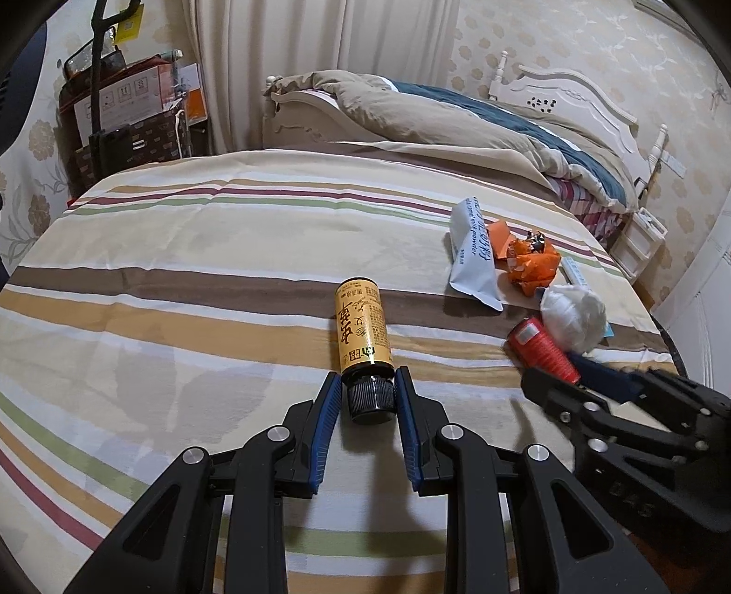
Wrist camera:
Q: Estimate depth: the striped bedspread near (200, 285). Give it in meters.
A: 0.164
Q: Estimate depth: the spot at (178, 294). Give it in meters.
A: 0.156
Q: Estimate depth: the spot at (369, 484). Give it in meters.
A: 0.101
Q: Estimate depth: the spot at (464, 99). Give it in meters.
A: 1.388
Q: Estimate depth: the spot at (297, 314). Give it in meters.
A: 0.159
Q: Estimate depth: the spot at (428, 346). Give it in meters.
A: 0.155
